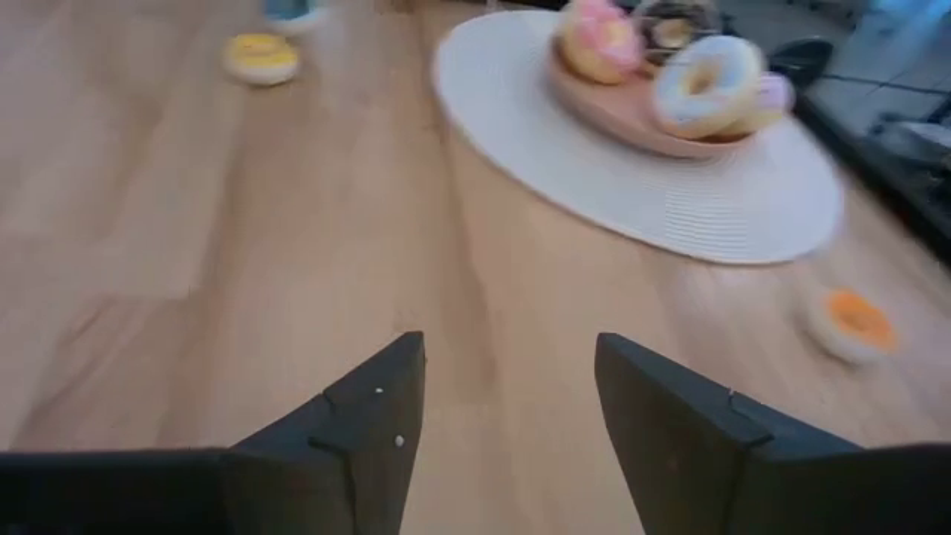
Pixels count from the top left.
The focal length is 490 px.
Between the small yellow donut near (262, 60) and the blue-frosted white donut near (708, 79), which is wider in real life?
The blue-frosted white donut
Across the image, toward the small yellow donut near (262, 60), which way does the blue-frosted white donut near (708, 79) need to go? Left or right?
Left
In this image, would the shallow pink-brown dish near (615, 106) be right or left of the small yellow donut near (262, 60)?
Right
